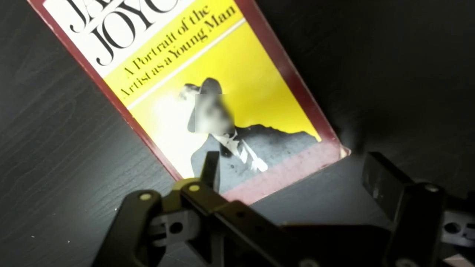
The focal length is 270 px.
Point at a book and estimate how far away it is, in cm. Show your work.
Position in the image: (185, 61)
Opposite edges: (130, 125), (263, 16)
Apparent size = sqrt((263 - 130)^2 + (125 - 16)^2) = 172 px
True size ≈ 11.2 cm
Depth = focal length * true size / apparent size = 270 * 11.2 / 172 = 17.6 cm
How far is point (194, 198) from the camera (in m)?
0.108
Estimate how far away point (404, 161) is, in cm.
17.5
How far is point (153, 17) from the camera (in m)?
0.158
